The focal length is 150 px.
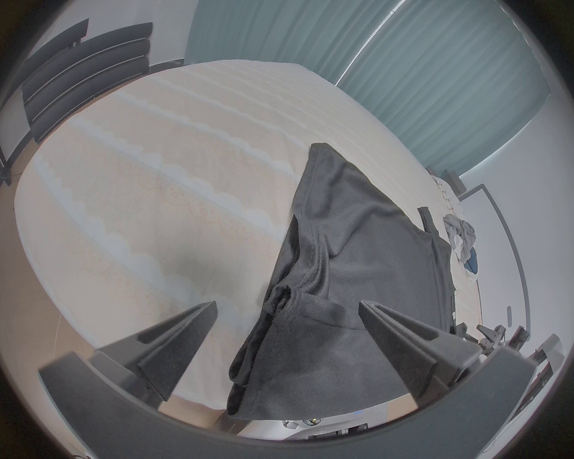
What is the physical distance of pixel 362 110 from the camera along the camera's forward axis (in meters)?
0.71

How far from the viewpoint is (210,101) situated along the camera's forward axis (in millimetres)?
185

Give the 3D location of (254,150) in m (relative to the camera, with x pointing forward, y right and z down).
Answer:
(0.171, -0.037, -0.095)

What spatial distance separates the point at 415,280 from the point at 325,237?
0.19 meters

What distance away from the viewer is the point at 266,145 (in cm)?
18.5

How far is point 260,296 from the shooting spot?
0.358ft

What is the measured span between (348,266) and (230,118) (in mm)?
242

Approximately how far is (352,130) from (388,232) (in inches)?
13.57

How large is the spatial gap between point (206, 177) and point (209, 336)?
129 millimetres

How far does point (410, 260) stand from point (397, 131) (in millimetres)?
1575

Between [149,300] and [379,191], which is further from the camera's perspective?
[379,191]

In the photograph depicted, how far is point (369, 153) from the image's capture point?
1.170 ft

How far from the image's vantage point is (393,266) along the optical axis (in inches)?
7.44

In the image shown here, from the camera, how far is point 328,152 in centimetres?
21.7

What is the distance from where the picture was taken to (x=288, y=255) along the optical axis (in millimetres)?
130

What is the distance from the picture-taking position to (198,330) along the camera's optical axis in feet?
0.22

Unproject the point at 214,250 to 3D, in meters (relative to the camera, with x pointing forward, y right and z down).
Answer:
(0.108, -0.052, 0.016)

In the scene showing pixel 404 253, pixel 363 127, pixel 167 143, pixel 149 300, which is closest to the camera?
pixel 149 300

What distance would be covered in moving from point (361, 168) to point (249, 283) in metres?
0.30

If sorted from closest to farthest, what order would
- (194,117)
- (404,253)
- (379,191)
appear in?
1. (194,117)
2. (404,253)
3. (379,191)

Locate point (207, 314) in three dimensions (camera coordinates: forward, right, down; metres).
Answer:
(0.077, -0.046, 0.049)

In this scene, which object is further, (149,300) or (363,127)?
(363,127)

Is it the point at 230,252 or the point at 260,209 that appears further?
the point at 260,209
